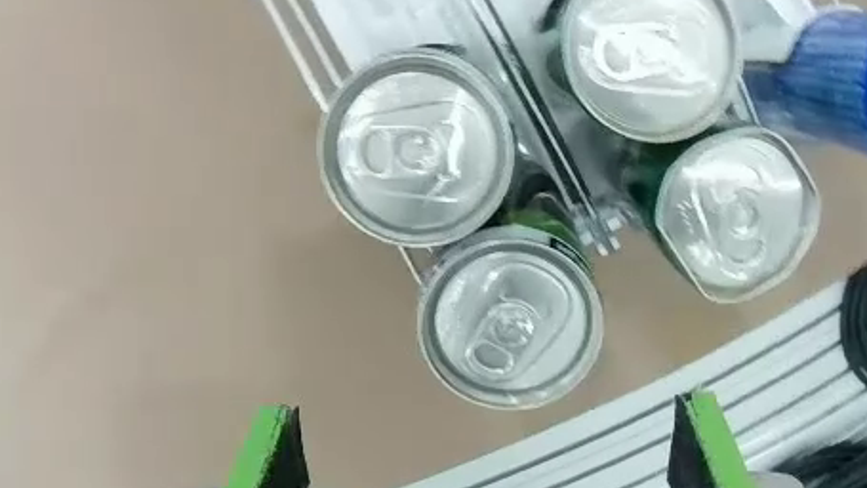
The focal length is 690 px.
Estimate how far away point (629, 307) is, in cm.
34.2
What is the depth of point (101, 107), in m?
0.36
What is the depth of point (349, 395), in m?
0.37
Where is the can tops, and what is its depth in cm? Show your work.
Position in the image: (509, 313)
Edge pixels: (445, 385), (572, 258)
Span in the image = √((572 - 445)² + (385 - 258)²) = 180 px
True span ≈ 5.4 cm
Depth = focal length · true span / span in the image = 690 · 5.4 / 180 = 20.7 cm
